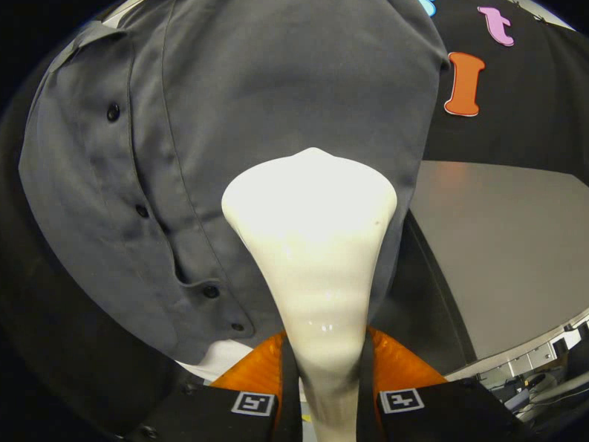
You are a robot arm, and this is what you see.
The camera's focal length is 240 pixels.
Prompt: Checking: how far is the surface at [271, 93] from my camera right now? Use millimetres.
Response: 131

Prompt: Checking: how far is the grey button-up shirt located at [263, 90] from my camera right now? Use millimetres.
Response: 130

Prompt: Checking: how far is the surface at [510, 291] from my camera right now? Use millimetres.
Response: 140

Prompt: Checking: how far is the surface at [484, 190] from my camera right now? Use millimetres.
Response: 266

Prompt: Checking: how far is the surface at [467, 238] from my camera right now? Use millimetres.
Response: 205

